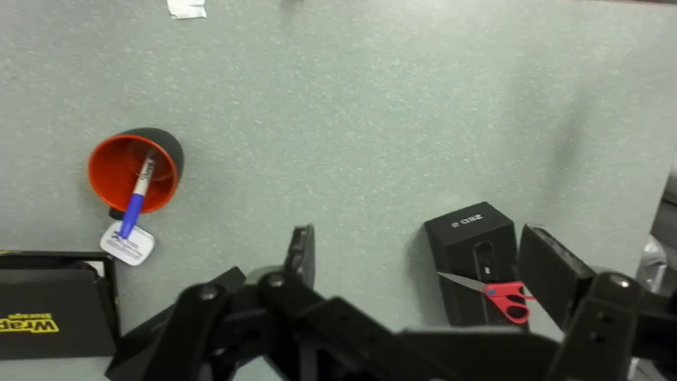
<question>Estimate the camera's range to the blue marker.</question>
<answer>roughly 41.6 centimeters</answer>
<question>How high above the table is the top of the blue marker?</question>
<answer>roughly 11.0 centimeters</answer>
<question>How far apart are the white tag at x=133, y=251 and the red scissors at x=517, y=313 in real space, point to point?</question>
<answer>roughly 54.3 centimeters</answer>
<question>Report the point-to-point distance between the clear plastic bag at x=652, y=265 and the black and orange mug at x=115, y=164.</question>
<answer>roughly 118.3 centimeters</answer>
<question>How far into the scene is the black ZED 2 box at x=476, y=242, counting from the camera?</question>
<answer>roughly 51.9 centimeters</answer>
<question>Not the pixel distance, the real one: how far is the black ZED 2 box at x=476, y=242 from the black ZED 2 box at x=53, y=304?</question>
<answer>roughly 54.7 centimeters</answer>
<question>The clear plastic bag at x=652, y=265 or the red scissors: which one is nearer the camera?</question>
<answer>the red scissors</answer>
